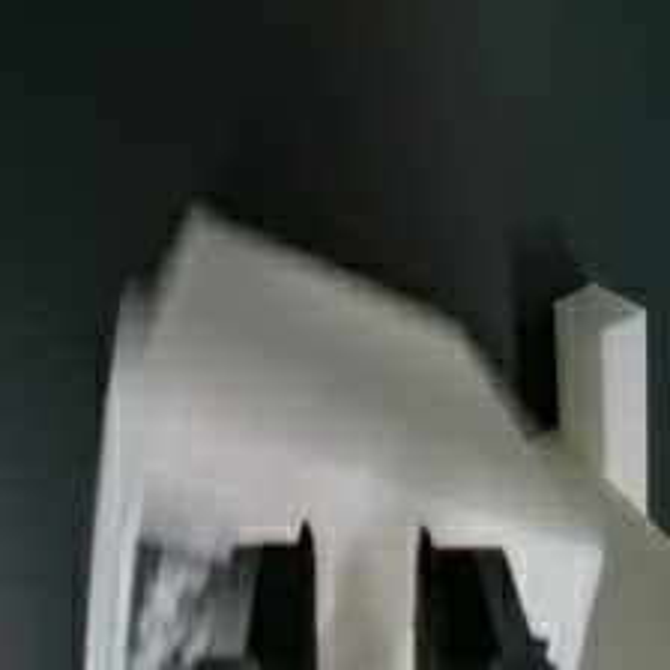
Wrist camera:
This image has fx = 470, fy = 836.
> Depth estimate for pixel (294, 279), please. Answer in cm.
18.5
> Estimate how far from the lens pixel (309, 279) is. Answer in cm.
18.7
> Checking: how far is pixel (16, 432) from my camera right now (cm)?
17.1
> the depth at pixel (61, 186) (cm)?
16.3
